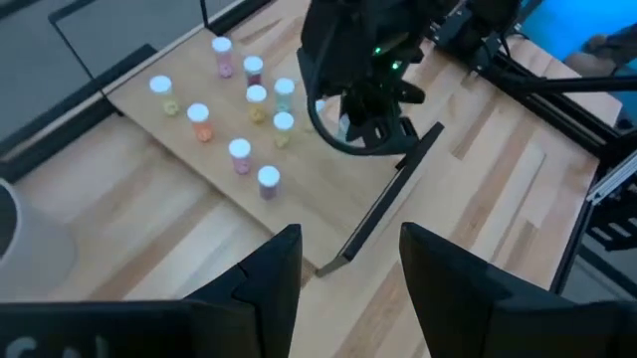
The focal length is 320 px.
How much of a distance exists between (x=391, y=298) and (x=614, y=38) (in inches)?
88.40

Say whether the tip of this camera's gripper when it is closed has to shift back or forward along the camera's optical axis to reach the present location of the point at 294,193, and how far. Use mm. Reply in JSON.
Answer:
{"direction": "forward", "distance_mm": 353}

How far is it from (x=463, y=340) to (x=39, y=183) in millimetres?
574

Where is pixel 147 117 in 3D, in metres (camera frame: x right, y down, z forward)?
(-0.253, -0.094, 0.466)

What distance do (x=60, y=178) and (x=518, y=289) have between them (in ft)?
1.874

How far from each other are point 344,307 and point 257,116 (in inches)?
12.20

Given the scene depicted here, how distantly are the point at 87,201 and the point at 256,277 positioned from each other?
0.499m

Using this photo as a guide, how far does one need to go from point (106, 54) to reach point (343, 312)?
1633mm

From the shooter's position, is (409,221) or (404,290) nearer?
(404,290)

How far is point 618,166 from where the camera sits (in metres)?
0.589

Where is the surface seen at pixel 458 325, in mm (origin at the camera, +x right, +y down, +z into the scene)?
(30, 31, 69)

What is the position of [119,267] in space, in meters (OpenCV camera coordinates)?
(-0.270, 0.114, 0.428)

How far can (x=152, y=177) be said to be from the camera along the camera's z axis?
0.480 meters

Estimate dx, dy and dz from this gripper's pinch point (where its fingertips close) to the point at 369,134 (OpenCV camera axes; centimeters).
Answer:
(3.7, -6.6, 20.8)

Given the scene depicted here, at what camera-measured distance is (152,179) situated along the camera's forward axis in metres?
0.479

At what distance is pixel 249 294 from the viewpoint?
6.1cm

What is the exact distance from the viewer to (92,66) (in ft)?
4.707

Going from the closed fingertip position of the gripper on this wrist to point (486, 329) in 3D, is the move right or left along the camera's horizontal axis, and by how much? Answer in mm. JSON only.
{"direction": "right", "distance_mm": 21}

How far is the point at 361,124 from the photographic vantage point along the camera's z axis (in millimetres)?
334

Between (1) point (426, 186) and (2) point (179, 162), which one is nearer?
(2) point (179, 162)

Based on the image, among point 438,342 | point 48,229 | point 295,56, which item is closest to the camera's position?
point 438,342

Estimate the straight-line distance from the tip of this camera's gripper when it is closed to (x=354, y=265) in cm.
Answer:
39.2

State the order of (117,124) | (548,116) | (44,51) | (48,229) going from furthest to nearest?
(44,51) → (548,116) → (117,124) → (48,229)

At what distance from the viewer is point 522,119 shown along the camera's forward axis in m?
0.651

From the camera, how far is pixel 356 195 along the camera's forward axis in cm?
47.7

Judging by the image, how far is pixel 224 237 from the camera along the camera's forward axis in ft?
1.531

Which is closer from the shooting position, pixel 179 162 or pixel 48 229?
pixel 48 229
